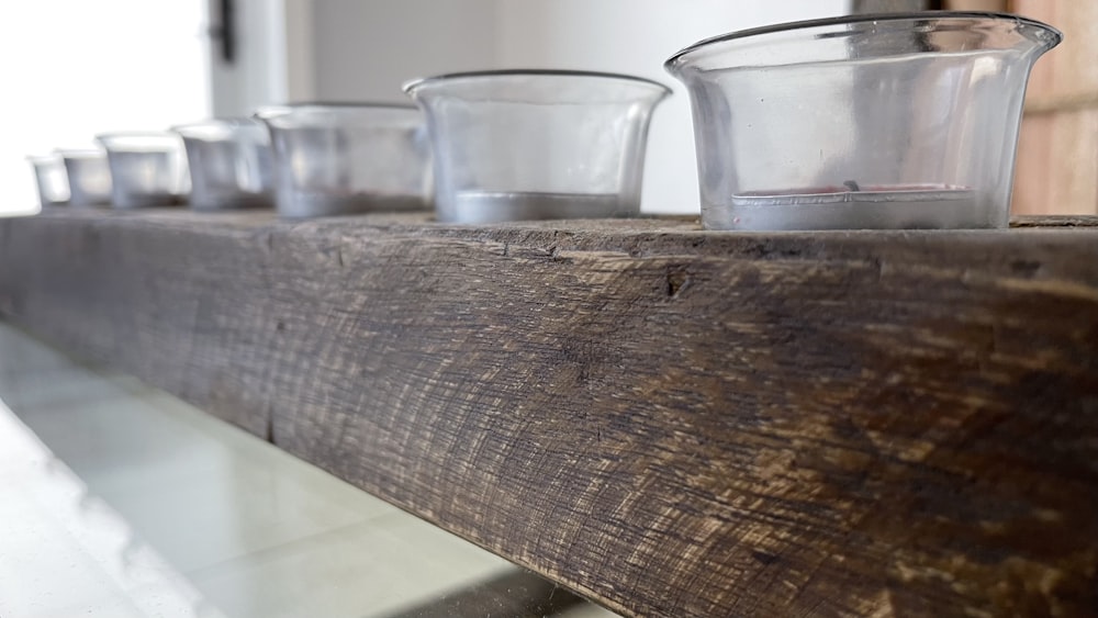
The distance between the lens and the clear glass cup near x=862, y=121 is 194 millimetres.
